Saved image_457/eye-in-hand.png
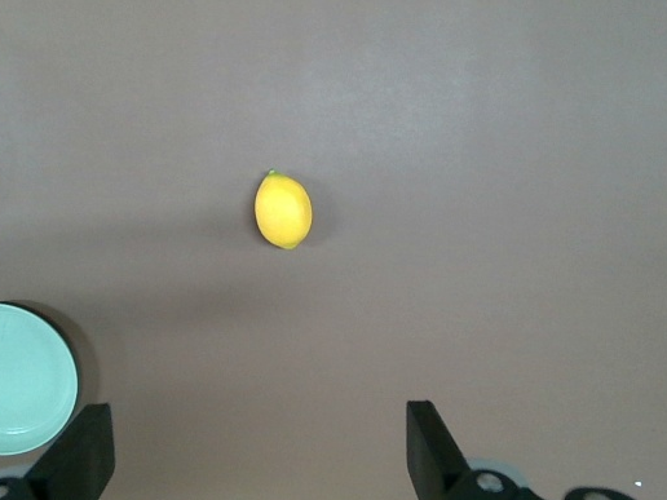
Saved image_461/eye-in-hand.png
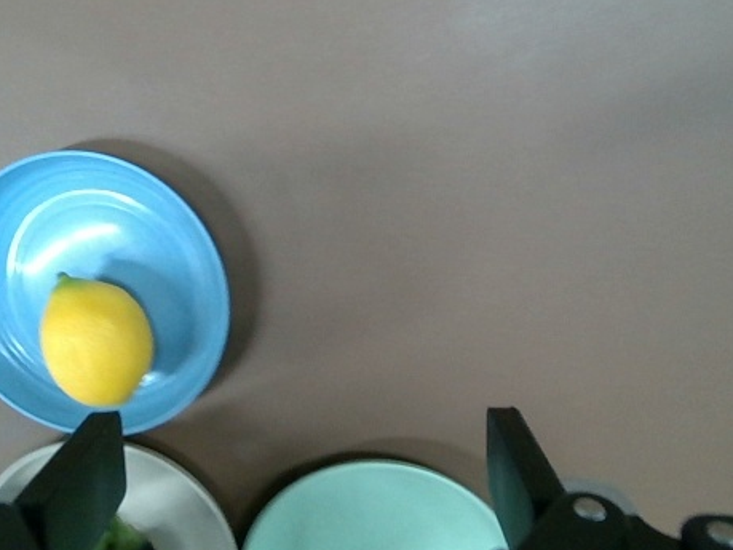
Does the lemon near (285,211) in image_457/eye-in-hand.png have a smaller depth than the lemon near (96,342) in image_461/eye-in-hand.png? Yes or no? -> no
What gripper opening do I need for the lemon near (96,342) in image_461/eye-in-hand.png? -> about 7.0 cm
